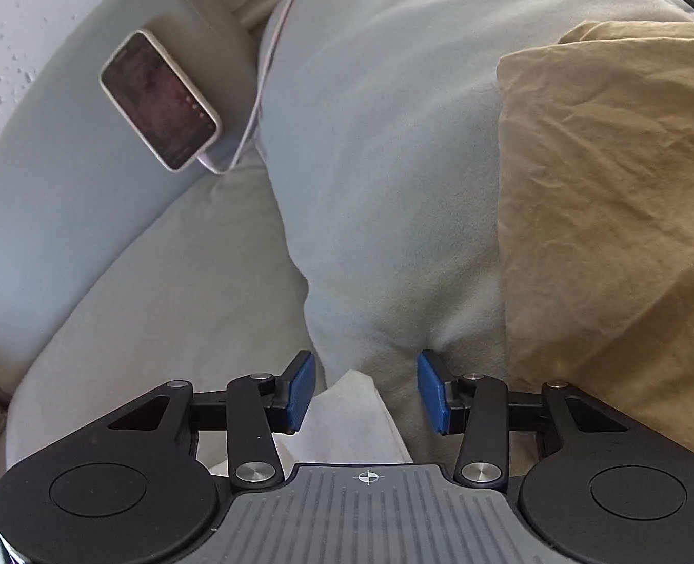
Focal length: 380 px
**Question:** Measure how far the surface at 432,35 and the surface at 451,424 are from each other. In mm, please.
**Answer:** 217 mm

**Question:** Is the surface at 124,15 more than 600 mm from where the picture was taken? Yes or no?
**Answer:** no

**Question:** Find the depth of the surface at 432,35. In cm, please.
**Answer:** It's roughly 19.7 cm from the lens.

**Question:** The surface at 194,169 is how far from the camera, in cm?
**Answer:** Looks like 38.4 cm.

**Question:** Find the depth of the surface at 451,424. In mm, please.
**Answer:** 92 mm from the camera.

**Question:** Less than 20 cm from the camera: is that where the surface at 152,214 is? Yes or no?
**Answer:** no

